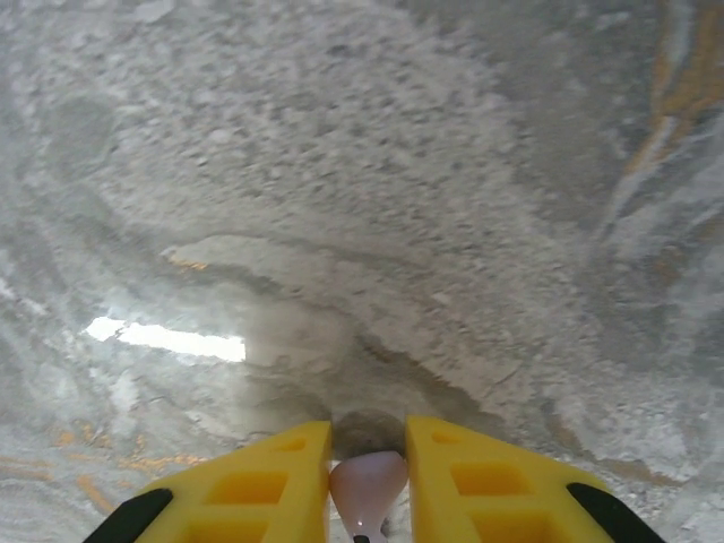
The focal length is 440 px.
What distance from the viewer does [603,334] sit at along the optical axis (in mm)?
86

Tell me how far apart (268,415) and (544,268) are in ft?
0.206

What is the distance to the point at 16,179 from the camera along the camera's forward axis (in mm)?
77

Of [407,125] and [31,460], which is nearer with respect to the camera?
[407,125]

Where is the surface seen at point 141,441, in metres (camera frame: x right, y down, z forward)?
(-0.048, 0.037, 0.096)

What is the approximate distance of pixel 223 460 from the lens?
2.86 inches

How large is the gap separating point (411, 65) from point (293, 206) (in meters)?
0.030

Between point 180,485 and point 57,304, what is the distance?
0.149 feet

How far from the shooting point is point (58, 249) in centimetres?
8.1

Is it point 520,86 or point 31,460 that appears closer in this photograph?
point 520,86

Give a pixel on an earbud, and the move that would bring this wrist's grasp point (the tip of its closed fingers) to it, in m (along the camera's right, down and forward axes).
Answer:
(368, 489), offset (0.000, 0.008, -0.005)

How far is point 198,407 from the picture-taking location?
9.3 cm

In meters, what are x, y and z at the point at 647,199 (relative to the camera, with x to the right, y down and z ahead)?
(0.050, -0.013, 0.077)

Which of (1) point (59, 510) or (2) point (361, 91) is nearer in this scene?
(2) point (361, 91)

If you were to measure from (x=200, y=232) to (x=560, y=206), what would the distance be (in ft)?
0.211

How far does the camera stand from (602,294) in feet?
0.272

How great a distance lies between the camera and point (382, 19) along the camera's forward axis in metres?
0.068

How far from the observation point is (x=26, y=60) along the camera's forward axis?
7.0 centimetres
